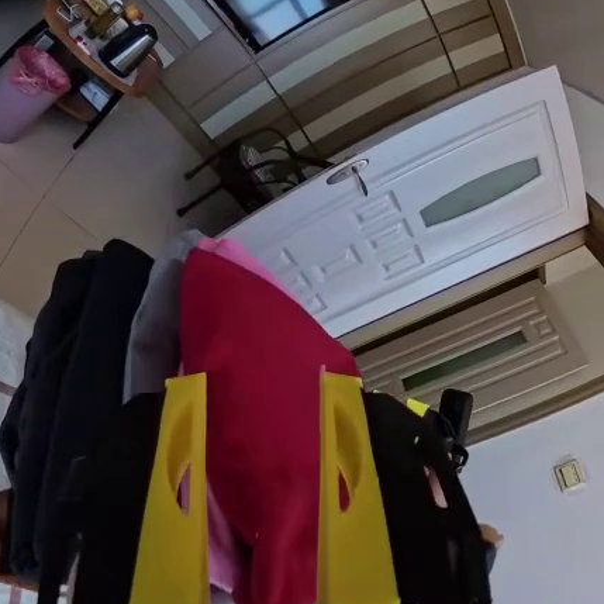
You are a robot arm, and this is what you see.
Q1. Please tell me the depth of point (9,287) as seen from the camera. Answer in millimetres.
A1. 1052 millimetres

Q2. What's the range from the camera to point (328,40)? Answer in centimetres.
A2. 253.8 centimetres

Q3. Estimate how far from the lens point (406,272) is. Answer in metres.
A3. 2.034 metres

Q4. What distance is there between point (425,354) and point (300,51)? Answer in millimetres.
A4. 2436 millimetres

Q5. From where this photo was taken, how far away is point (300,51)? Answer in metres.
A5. 2.565 metres

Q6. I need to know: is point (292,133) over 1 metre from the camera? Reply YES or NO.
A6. YES

